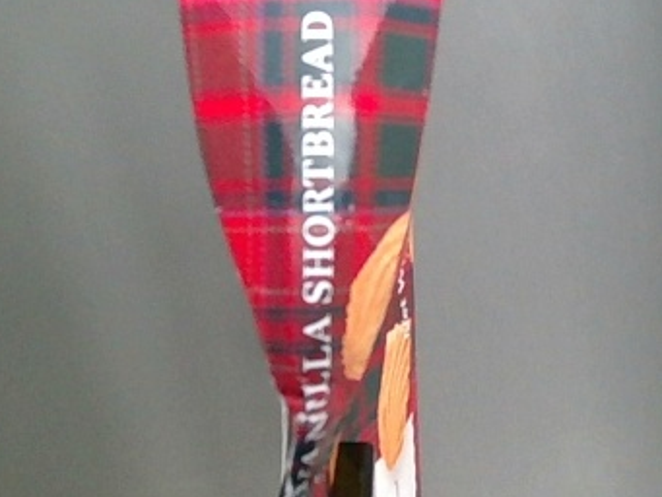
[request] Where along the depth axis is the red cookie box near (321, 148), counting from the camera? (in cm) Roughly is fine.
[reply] Its depth is about 12 cm.
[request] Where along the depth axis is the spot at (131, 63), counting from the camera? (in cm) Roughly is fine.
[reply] Its depth is about 55 cm.
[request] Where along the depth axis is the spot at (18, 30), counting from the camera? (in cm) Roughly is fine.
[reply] Its depth is about 55 cm.
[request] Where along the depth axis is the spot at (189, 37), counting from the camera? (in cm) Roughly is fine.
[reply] Its depth is about 12 cm.
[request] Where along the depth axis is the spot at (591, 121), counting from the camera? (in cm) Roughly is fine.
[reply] Its depth is about 51 cm.
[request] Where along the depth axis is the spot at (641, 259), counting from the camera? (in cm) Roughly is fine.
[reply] Its depth is about 53 cm.
